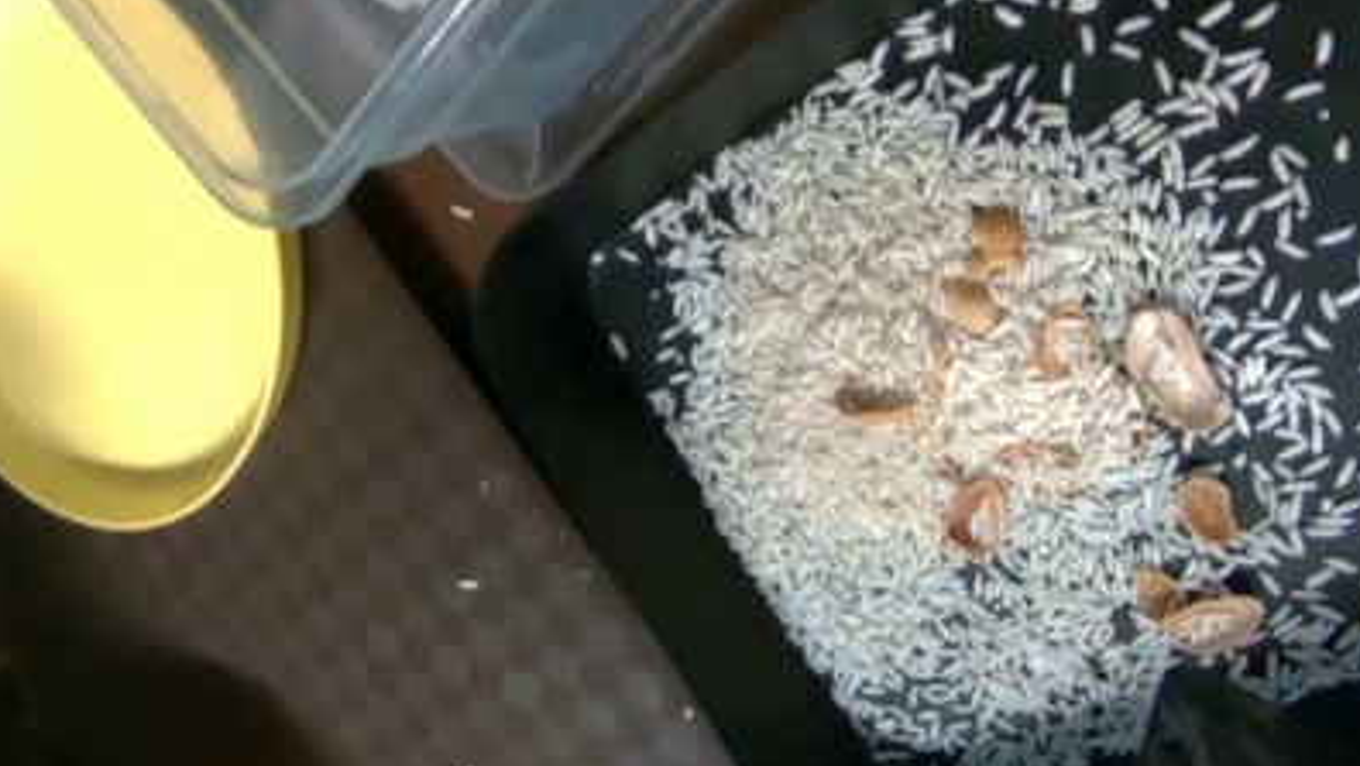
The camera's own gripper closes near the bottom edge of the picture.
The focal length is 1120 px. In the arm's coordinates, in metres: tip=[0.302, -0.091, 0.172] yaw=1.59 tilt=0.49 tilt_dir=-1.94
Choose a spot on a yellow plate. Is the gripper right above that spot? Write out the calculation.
Yellow plate: at (94, 300)
Spot straight below the gripper: (932, 331)
Offset right in the picture ≈ -0.271 m
Offset up in the picture ≈ -0.018 m, after correcting for the viewing angle (in raw pixels, the point is above the landing spot)
Picture right, in the arm's axes = (cos(yaw), sin(yaw)) = (cos(1.59), sin(1.59)) = (-0.019, 1.000)
Picture up, in the arm's axes = (-sin(yaw), cos(yaw)) = (-1.000, -0.019)
Move = offset right * picture right + offset up * picture up = -0.271 * (-0.019, 1.000) + (-0.018) * (-1.000, -0.019) = (0.023, -0.271) m
Goal = tip + move = (0.302, -0.091) + (0.023, -0.271) = (0.325, -0.362) m
Distance to move = sqrt(0.023^2 + (-0.271)^2) = 0.272 m
Lined up (within 0.02 m)? 0.272 >= 0.02, so no
